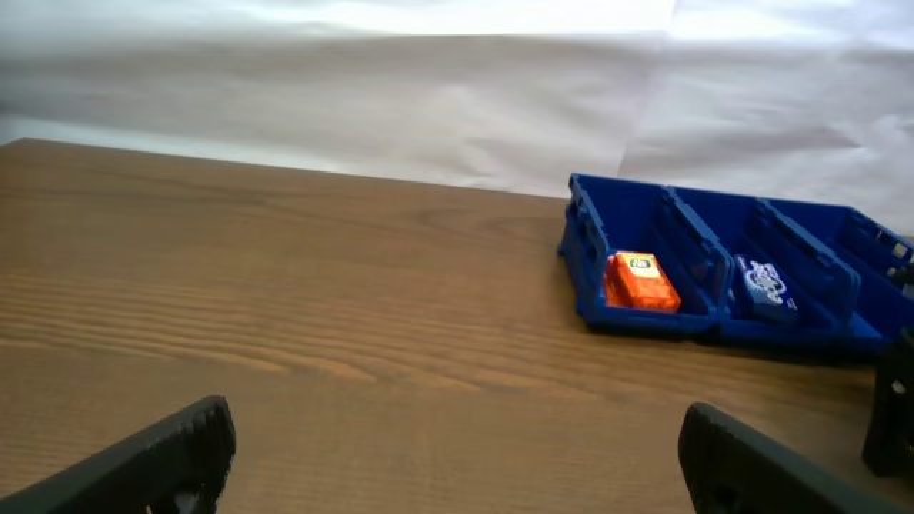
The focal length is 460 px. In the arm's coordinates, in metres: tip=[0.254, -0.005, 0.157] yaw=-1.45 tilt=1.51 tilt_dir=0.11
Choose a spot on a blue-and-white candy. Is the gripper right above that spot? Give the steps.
Blue-and-white candy: pixel (767, 283)
Going straight down, the gripper lands: below the picture
Offset right in the picture ≈ 0.267 m
Offset up in the picture ≈ 0.271 m
Picture right, in the arm's axes = (cos(yaw), sin(yaw)) = (cos(-1.45), sin(-1.45)) = (0.121, -0.993)
Picture up, in the arm's axes = (-sin(yaw), cos(yaw)) = (0.993, 0.121)
Move = offset right × picture right + offset up × picture up = 0.267 × (0.121, -0.993) + 0.271 × (0.993, 0.121) = (0.301, -0.232) m
Goal = tip + move = (0.254, -0.005) + (0.301, -0.232) = (0.555, -0.237) m
Length of the move = √(0.301² + (-0.232)²) = 0.380 m
Lined up (within 0.02 m)? 0.380 ≥ 0.02, so no
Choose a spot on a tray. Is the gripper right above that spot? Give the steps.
Tray: pixel (580, 257)
Going straight down, the gripper lands: below the picture
Offset right in the picture ≈ 0.117 m
Offset up in the picture ≈ 0.300 m
Picture right, in the arm's axes = (cos(yaw), sin(yaw)) = (cos(-1.45), sin(-1.45)) = (0.121, -0.993)
Picture up, in the arm's axes = (-sin(yaw), cos(yaw)) = (0.993, 0.121)
Move = offset right × picture right + offset up × picture up = 0.117 × (0.121, -0.993) + 0.300 × (0.993, 0.121) = (0.312, -0.080) m
Goal = tip + move = (0.254, -0.005) + (0.312, -0.080) = (0.566, -0.085) m
Length of the move = √(0.312² + (-0.080)²) = 0.322 m
Lined up (within 0.02 m)? 0.322 ≥ 0.02, so no
